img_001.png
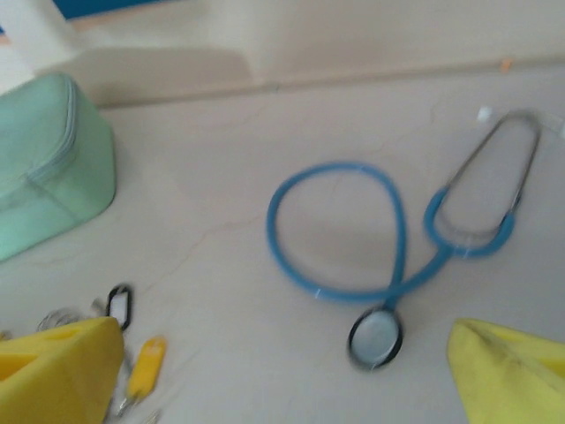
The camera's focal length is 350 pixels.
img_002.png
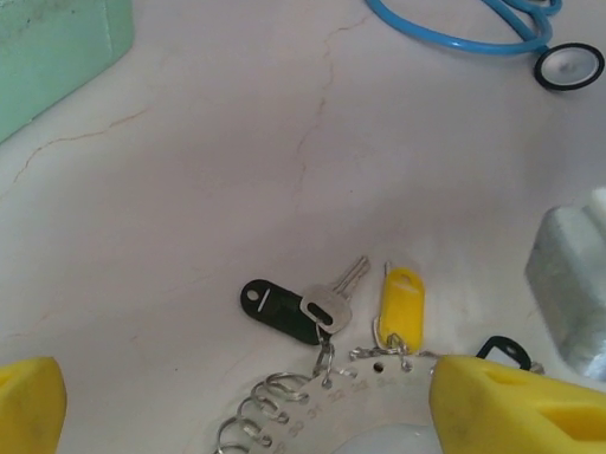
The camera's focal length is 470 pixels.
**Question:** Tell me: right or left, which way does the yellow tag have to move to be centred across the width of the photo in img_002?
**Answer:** left

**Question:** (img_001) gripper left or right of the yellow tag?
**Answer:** right

